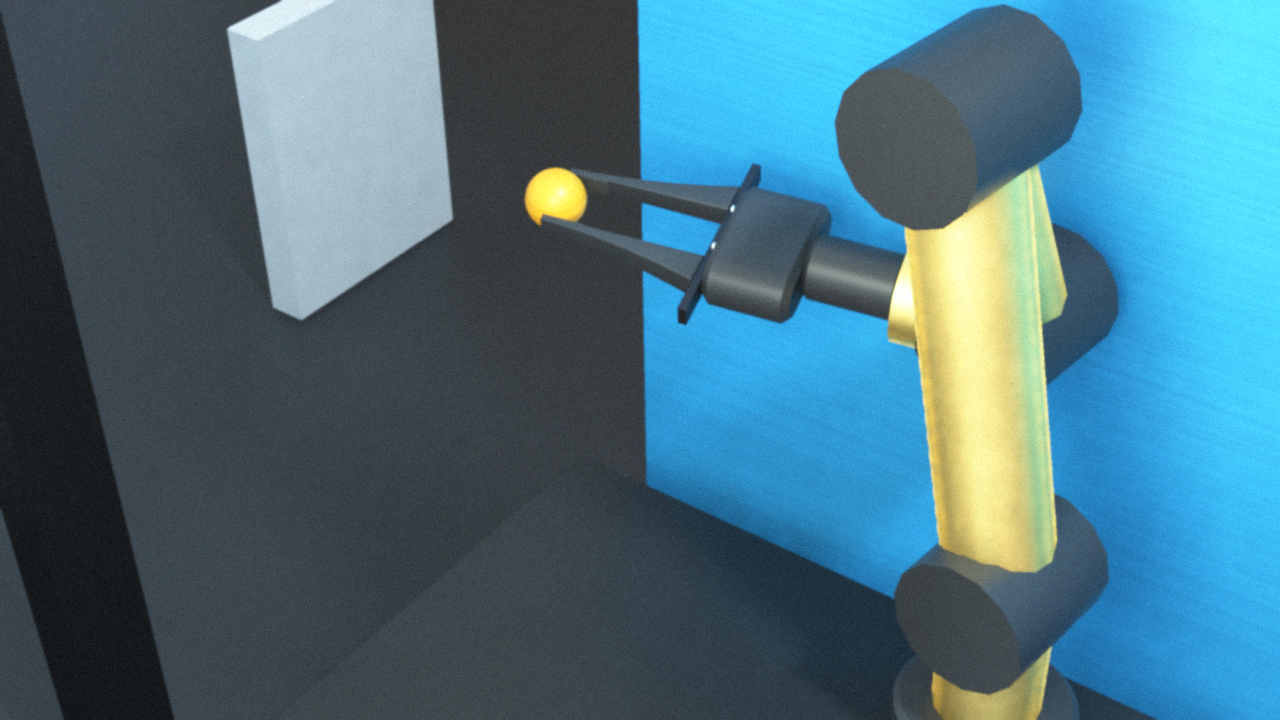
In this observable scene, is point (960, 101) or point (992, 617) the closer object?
point (960, 101)

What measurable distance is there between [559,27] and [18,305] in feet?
7.415

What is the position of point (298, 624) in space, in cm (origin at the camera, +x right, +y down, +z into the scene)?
(-45.8, 35.5, 242.3)

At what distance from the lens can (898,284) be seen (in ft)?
3.528

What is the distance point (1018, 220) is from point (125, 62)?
124.85 inches

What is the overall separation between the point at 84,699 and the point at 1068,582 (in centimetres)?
135.1

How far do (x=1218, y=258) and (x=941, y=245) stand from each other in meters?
0.235

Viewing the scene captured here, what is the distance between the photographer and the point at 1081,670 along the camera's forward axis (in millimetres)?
1288

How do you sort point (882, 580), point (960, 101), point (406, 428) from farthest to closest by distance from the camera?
point (406, 428) > point (882, 580) > point (960, 101)

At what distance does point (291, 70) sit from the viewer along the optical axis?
2.770 m

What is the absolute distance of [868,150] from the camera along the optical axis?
2.944 feet

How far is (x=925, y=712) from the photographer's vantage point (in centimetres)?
109.0

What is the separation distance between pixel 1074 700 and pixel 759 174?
1.263ft

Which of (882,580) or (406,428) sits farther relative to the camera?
(406,428)

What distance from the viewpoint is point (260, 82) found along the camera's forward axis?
2.737 meters

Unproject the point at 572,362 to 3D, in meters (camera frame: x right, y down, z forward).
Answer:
(-0.108, 0.004, 2.891)

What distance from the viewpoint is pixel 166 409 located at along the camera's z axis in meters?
2.809

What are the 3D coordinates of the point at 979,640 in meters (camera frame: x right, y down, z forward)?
(0.189, 0.156, 1.007)

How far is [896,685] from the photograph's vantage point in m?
1.112

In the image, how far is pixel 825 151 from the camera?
3.915ft

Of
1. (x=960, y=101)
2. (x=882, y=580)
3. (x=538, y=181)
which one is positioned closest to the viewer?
(x=960, y=101)

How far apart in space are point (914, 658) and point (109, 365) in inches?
81.08

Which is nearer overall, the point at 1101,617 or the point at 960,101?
the point at 960,101
